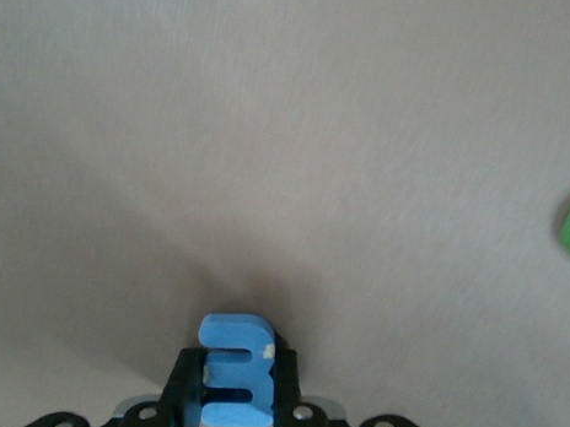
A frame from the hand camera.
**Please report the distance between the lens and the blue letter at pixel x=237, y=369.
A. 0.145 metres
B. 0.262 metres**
A

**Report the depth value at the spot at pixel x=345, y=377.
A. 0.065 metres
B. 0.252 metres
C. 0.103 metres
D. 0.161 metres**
D

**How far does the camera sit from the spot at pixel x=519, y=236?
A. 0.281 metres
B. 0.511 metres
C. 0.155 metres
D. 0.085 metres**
C

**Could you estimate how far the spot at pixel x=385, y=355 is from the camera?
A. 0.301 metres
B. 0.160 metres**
B

